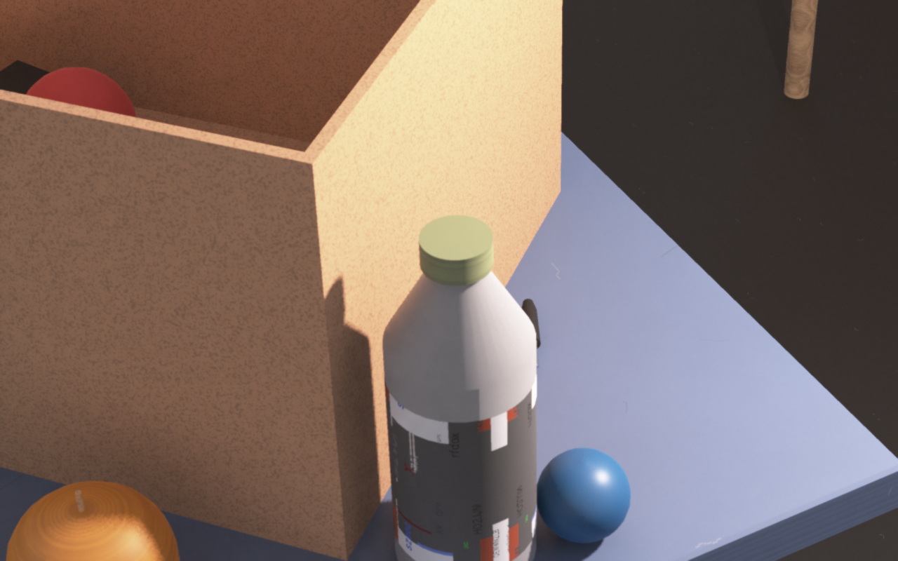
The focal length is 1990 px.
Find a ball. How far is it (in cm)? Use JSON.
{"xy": [583, 495], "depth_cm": 87.6}
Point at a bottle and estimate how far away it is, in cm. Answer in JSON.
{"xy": [461, 406], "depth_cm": 80.8}
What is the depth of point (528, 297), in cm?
104.2
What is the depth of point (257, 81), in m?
1.141
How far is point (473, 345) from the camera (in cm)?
80.0
